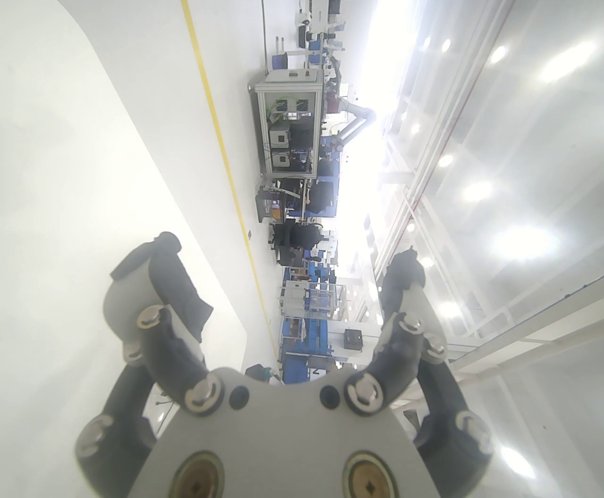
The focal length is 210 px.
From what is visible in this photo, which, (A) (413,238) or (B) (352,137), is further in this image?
(A) (413,238)

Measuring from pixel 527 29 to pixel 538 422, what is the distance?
19.291 ft

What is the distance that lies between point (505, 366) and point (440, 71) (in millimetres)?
6032

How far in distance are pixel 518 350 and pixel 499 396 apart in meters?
0.881

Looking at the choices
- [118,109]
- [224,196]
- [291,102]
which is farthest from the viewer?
[291,102]

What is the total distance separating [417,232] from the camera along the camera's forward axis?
5.553 meters

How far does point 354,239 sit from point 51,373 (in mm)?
6405

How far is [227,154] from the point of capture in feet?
6.926

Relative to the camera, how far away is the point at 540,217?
10.222 feet

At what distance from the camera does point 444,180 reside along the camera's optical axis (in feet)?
15.816

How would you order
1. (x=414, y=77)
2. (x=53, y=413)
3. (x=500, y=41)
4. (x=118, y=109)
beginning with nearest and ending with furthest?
(x=53, y=413), (x=118, y=109), (x=500, y=41), (x=414, y=77)

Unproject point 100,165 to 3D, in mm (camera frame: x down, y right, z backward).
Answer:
(-98, -229, -254)

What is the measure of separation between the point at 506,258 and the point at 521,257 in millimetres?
222

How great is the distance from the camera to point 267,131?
291.6cm

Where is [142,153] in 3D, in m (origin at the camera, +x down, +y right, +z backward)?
(-0.139, -0.221, -0.314)

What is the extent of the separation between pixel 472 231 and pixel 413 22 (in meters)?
4.701

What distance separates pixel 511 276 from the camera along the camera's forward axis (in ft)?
11.523

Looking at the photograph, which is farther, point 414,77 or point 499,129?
point 414,77

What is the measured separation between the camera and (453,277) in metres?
4.538

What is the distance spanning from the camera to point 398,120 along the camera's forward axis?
578.7 centimetres

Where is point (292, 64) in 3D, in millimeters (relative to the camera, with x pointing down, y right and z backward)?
(-3335, 34, -3852)

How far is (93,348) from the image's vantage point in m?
0.258
